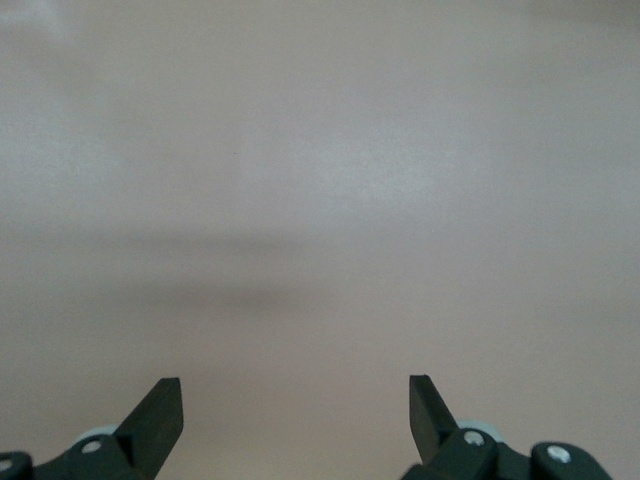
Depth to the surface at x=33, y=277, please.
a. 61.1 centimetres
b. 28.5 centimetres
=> a.
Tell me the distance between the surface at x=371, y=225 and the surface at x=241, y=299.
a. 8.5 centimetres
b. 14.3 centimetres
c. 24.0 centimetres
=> c.
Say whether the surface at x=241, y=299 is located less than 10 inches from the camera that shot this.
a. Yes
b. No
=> b.
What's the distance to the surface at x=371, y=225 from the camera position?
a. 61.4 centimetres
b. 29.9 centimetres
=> a.
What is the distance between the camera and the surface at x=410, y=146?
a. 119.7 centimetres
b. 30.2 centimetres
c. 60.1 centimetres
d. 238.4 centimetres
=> c.
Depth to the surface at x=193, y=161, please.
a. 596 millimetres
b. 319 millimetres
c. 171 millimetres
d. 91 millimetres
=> a.
